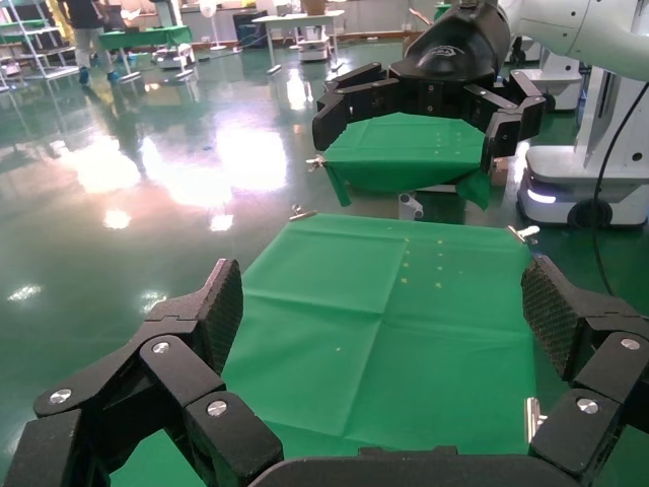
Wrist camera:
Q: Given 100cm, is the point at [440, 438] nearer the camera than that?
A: Yes.
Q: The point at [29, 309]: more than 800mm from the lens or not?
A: Yes.
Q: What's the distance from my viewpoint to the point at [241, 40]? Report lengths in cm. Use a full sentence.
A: The point at [241, 40] sits 639.4cm from the camera.
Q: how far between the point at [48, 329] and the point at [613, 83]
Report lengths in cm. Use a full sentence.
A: Measured in 3D, the distance from the point at [48, 329] to the point at [613, 83] is 245.9cm.
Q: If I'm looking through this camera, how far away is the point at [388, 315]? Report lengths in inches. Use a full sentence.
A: The point at [388, 315] is at a depth of 31.6in.
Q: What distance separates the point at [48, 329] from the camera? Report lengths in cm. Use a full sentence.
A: The point at [48, 329] is at a depth of 185.0cm.
